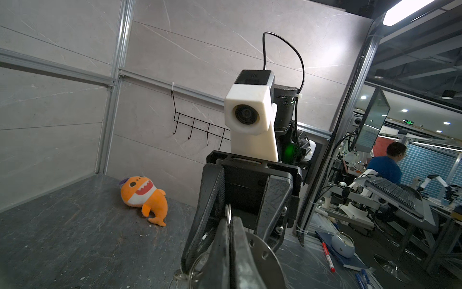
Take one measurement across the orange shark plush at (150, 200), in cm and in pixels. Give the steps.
True size: about 21.2 cm
Opposite edges: (122, 180), (166, 212)
Size in pixels = sqrt((166 - 122)^2 + (212 - 180)^2) = 54 px
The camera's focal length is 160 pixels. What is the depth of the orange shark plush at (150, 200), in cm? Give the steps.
Distance from the camera = focal length * true size / size in pixels = 160 * 21.2 / 54 = 62.8 cm
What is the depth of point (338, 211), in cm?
118.1
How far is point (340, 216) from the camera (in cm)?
108.4
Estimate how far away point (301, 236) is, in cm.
74.8
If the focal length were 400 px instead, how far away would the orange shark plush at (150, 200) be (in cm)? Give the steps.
Distance from the camera = focal length * true size / size in pixels = 400 * 21.2 / 54 = 157.0 cm
